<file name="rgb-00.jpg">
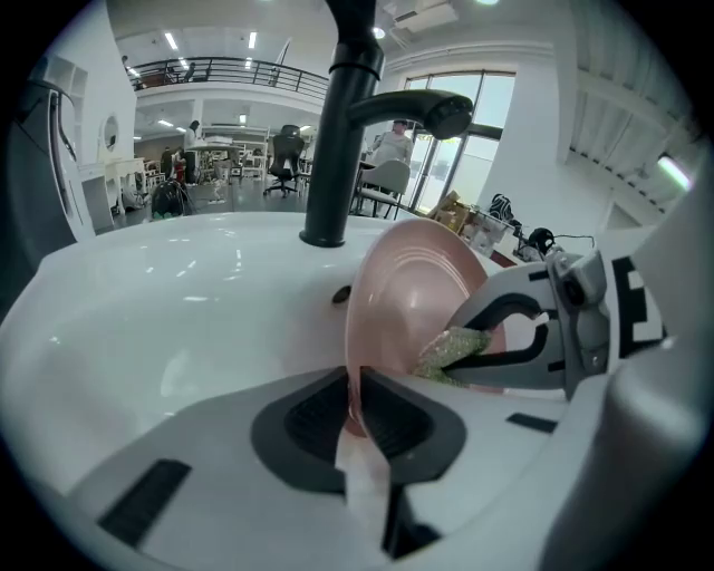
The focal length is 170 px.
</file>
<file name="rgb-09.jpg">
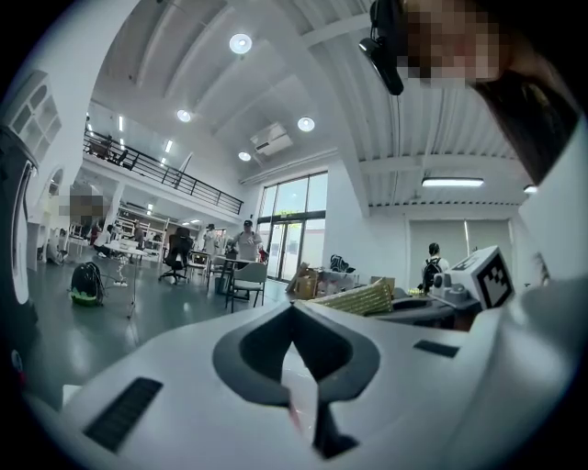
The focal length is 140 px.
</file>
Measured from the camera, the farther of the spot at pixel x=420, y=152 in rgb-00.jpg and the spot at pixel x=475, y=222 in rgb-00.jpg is the spot at pixel x=420, y=152 in rgb-00.jpg.
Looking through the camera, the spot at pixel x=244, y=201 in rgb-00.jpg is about 1.94 meters away.
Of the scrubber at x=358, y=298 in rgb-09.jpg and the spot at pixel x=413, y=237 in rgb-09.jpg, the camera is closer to the scrubber at x=358, y=298 in rgb-09.jpg.
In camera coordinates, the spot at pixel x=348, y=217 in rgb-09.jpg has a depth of 3.87 meters.
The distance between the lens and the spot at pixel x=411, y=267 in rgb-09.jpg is 2.72 meters.
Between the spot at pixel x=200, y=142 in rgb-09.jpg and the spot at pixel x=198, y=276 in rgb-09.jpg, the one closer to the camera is the spot at pixel x=198, y=276 in rgb-09.jpg.
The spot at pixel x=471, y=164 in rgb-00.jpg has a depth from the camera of 2.81 meters.
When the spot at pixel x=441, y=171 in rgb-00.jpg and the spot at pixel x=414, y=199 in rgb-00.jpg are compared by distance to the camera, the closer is the spot at pixel x=441, y=171 in rgb-00.jpg.
